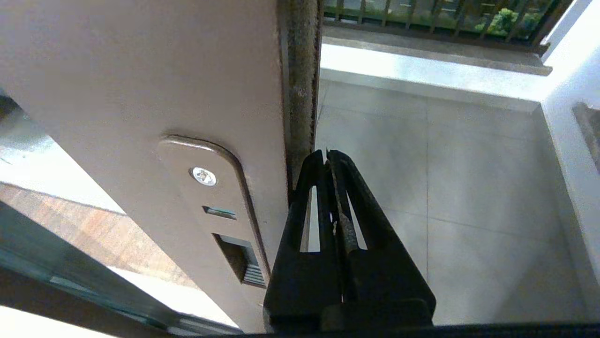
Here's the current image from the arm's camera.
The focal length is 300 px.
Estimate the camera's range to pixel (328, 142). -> The camera is 162 cm from pixel (328, 142).
